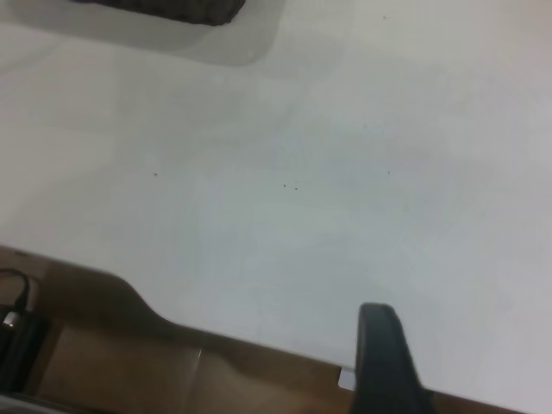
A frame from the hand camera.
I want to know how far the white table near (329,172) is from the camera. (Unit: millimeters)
444 mm

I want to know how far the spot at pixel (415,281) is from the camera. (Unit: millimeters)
416 mm

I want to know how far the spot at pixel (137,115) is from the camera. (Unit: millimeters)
458 mm

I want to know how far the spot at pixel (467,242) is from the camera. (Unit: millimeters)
427 mm

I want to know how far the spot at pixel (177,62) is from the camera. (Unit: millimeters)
476 mm

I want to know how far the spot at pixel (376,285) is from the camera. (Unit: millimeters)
414 mm

